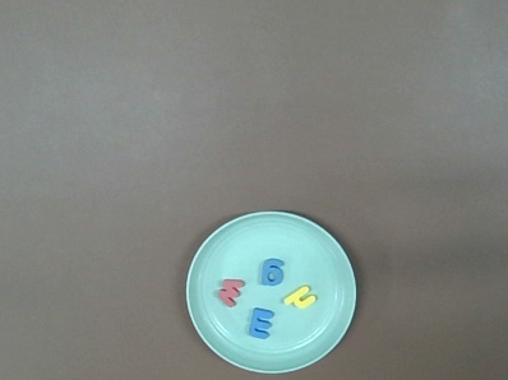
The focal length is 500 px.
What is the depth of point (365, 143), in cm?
57.1
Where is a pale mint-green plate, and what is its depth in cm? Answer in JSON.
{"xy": [303, 334], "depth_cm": 61.3}
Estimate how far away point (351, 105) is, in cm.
56.2
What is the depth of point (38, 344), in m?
0.63
